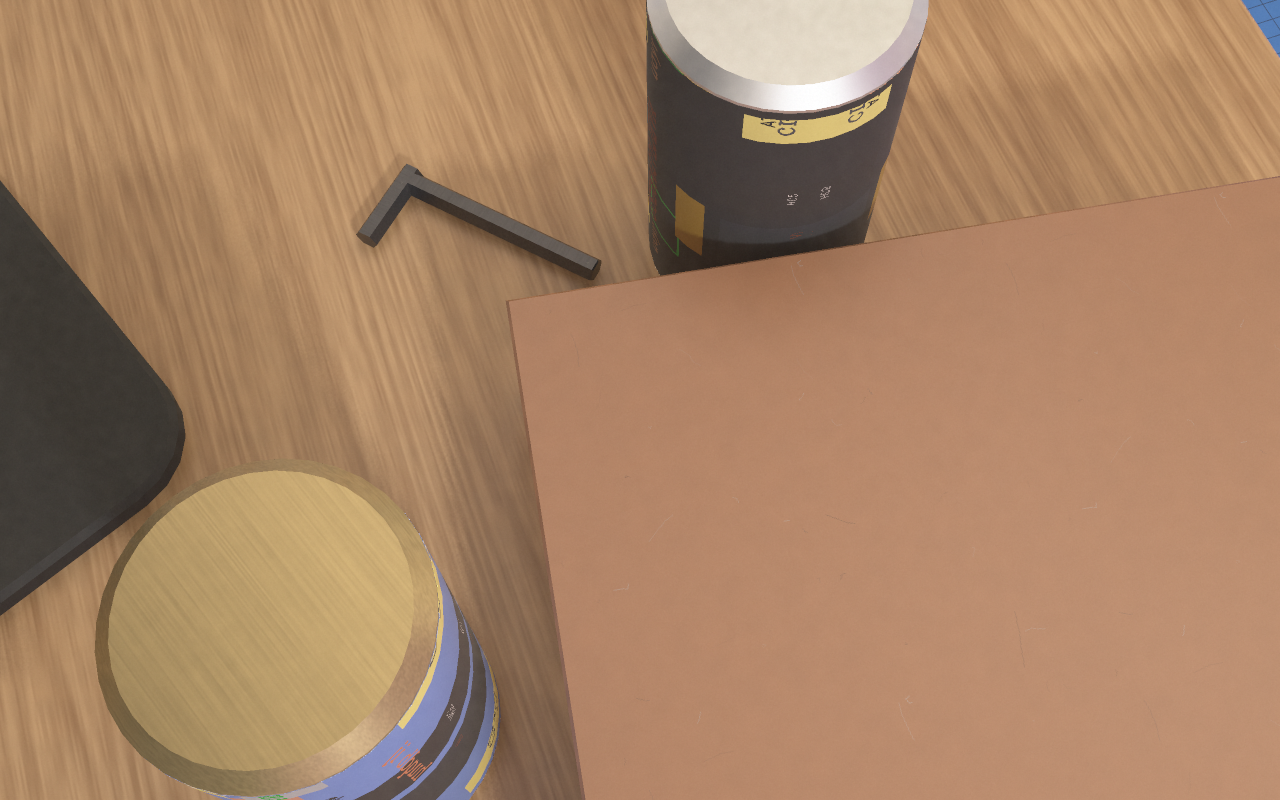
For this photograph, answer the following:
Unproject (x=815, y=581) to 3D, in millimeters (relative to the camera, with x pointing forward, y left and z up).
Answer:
(320, -41, -43)

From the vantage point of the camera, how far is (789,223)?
353 mm

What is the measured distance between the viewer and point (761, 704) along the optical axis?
30.9cm

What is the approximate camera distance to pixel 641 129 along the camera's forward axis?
1.458 feet

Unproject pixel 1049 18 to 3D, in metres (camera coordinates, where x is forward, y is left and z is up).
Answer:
(0.459, -0.138, 0.129)

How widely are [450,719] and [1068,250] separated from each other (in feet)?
0.641

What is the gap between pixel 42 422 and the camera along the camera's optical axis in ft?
1.300

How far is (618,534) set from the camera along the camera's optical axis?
32.5 cm

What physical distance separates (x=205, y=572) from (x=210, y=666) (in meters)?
0.018

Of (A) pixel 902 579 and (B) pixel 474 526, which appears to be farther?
(B) pixel 474 526

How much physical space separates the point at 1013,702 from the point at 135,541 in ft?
0.631

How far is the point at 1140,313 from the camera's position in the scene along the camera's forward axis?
0.346 metres

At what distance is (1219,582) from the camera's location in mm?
319

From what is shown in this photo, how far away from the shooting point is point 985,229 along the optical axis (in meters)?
0.356

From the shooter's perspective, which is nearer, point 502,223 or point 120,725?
point 120,725

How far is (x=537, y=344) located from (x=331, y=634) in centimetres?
11.0

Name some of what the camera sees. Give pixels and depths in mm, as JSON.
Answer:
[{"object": "can", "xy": [294, 644], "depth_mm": 257}]

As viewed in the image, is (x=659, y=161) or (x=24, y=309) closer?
(x=659, y=161)
